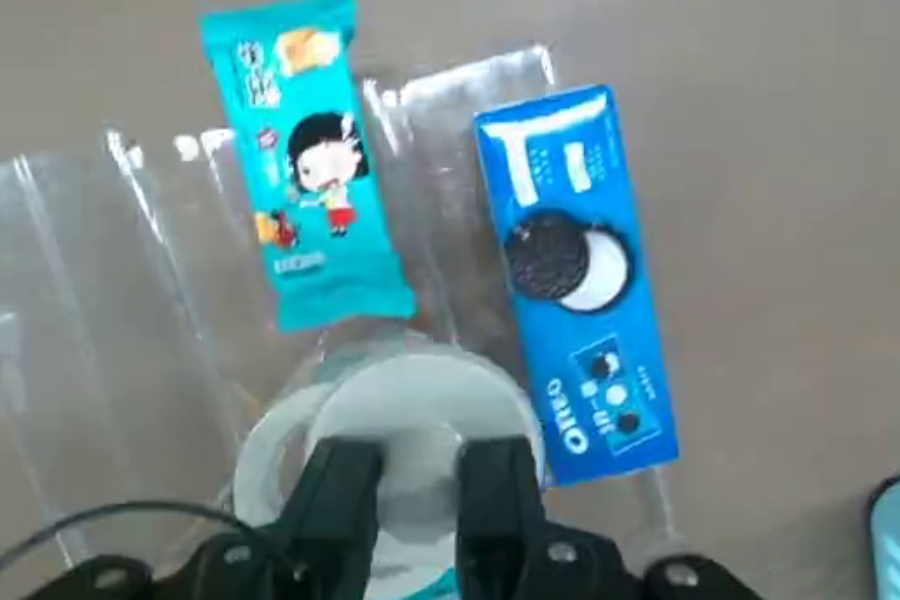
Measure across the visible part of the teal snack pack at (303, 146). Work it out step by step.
True span ≈ 11.9 cm
Opposite edges: (275, 3), (339, 320)
Span in the image = √((339 − 275)² + (320 − 3)²) = 323 px
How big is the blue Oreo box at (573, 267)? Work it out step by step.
True span ≈ 17.3 cm
Opposite edges: (541, 98), (614, 474)
Span in the image = √((614 − 541)² + (474 − 98)²) = 383 px
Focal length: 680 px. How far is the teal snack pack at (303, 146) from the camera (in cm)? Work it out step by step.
Distance = focal length × true span / span in the image = 680 × 11.9 / 323 = 25.1 cm
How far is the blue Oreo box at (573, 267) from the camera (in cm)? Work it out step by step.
Distance = focal length × true span / span in the image = 680 × 17.3 / 383 = 30.7 cm
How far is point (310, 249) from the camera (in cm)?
25.0
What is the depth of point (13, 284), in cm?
37.0
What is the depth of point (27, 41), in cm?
35.1
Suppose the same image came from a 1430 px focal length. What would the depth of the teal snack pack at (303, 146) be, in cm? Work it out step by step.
Distance = focal length × true span / span in the image = 1430 × 11.9 / 323 = 52.7 cm
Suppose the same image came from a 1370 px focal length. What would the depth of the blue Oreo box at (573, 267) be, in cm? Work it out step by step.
Distance = focal length × true span / span in the image = 1370 × 17.3 / 383 = 61.9 cm
